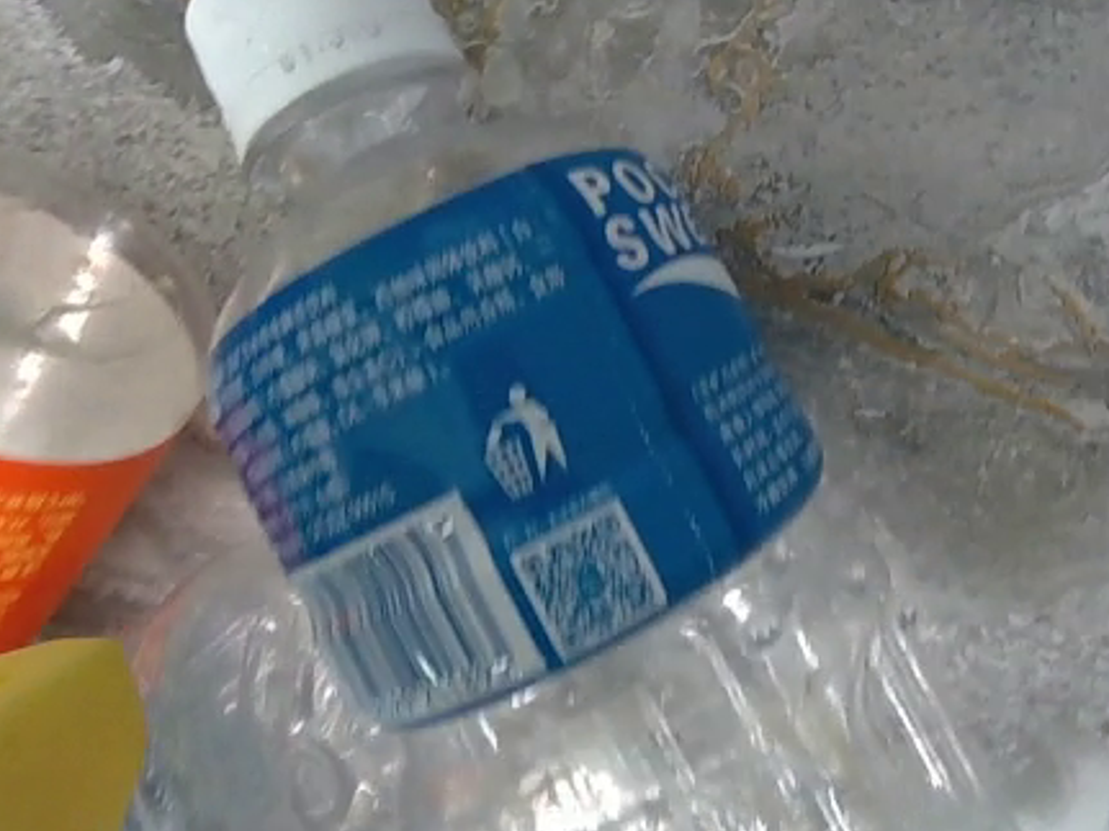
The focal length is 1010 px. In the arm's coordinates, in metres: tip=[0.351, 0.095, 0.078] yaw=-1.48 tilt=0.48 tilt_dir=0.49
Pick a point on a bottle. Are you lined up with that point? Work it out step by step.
Bottle: pixel (562, 654)
Spot straight below the gripper: (636, 669)
Offset right in the picture ≈ -0.007 m
Offset up in the picture ≈ 0.002 m
Picture right, in the arm's axes = (cos(yaw), sin(yaw)) = (cos(-1.48), sin(-1.48)) = (0.091, -0.996)
Picture up, in the arm's axes = (-sin(yaw), cos(yaw)) = (0.996, 0.091)
Move = offset right × picture right + offset up × picture up = -0.007 × (0.091, -0.996) + 0.002 × (0.996, 0.091) = (0.001, 0.007) m
Target = tip + move = (0.351, 0.095) + (0.001, 0.007) = (0.352, 0.102) m
Distance to move = √(0.001² + 0.007²) = 0.007 m
Lined up (within 0.02 m)? 0.007 < 0.02, so yes
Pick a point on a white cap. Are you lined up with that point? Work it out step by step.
White cap: pixel (317, 1)
Spot straight below the gripper: (636, 669)
Offset right in the picture ≈ -0.039 m
Offset up in the picture ≈ 0.071 m
Picture right, in the arm's axes = (cos(yaw), sin(yaw)) = (cos(-1.48), sin(-1.48)) = (0.091, -0.996)
Picture up, in the arm's axes = (-sin(yaw), cos(yaw)) = (0.996, 0.091)
Move = offset right × picture right + offset up × picture up = -0.039 × (0.091, -0.996) + 0.071 × (0.996, 0.091) = (0.067, 0.045) m
Target = tip + move = (0.351, 0.095) + (0.067, 0.045) = (0.418, 0.140) m
Distance to move = √(0.067² + 0.045²) = 0.081 m
Lined up (within 0.02 m)? 0.081 ≥ 0.02, so no
